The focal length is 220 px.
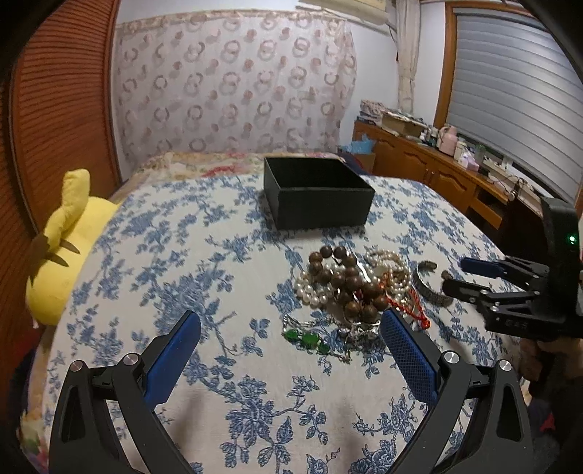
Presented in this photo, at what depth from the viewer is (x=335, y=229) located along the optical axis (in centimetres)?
29.2

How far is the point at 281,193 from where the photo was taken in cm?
24.3

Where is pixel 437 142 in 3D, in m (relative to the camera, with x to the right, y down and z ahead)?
(1.236, -0.899, 1.445)

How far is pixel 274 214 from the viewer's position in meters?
0.281

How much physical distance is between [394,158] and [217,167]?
139.6 centimetres

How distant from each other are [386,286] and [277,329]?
4.60 inches

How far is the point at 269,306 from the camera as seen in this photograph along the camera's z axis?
0.191 metres

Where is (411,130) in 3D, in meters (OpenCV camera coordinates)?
(0.992, -0.976, 1.478)

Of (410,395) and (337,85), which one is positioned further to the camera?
(337,85)

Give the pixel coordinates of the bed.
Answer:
(152, 255)

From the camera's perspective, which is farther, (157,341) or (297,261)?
(297,261)

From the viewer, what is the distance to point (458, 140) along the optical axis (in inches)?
49.21

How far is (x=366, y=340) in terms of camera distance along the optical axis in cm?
17.0

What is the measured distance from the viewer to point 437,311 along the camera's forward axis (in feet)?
0.641

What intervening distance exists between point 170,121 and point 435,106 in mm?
2425

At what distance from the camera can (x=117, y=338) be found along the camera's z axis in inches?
5.49

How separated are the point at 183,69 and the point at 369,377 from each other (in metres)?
2.257

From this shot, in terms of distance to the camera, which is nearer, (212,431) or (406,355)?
(406,355)
